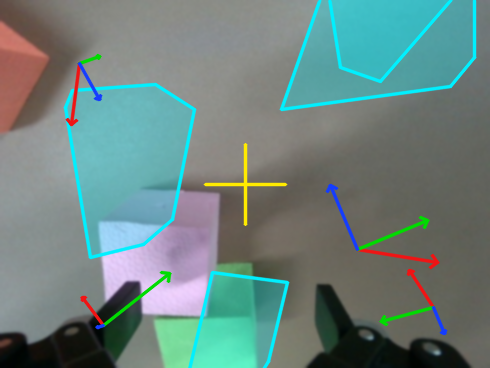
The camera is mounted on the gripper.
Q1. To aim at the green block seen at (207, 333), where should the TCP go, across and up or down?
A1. left 0.015m, then down 0.031m

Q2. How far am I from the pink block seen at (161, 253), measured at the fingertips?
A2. ~0.046m

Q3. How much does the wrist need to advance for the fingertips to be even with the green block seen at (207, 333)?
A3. ~0.018m

